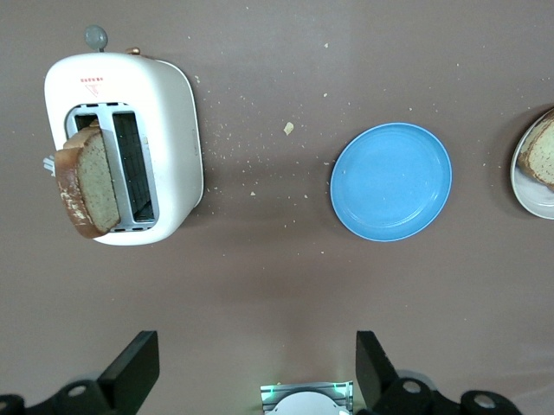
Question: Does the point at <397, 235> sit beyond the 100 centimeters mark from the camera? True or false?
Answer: false

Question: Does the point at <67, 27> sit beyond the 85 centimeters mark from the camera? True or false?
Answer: false

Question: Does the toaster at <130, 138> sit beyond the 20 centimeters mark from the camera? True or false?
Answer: true

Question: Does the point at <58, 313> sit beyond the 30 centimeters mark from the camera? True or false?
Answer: true

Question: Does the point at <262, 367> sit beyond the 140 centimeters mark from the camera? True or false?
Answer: false

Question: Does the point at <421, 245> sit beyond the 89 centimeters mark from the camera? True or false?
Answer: false

